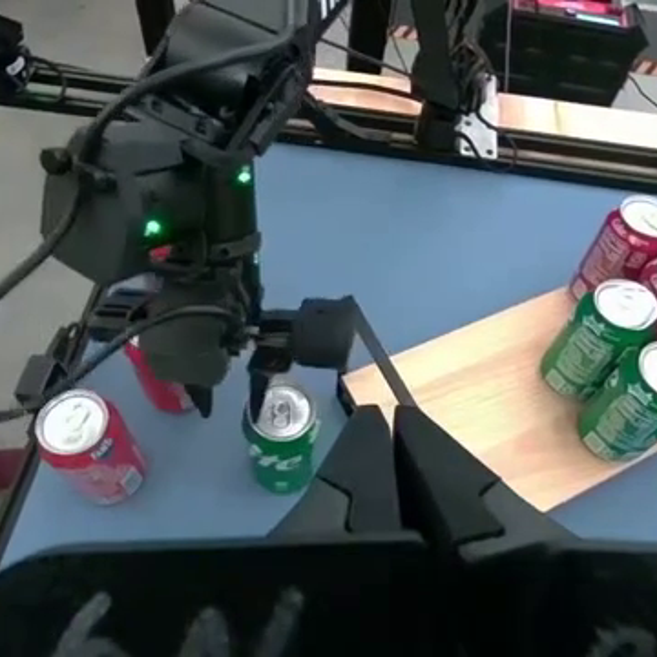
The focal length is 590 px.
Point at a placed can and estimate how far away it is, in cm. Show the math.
Position in the image: (636, 236)
Endpoints: (602, 229), (640, 271)
Apparent size = sqrt((640 - 602)**2 + (271 - 229)**2) = 57 px
Real size ~ 5.3 cm
Distance = focal length * real size / apparent size = 590 * 5.3 / 57 = 54.9 cm
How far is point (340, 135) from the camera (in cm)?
80.6
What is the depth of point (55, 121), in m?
2.08
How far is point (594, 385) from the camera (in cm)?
53.8
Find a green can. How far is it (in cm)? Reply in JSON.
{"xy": [645, 402], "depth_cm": 45.7}
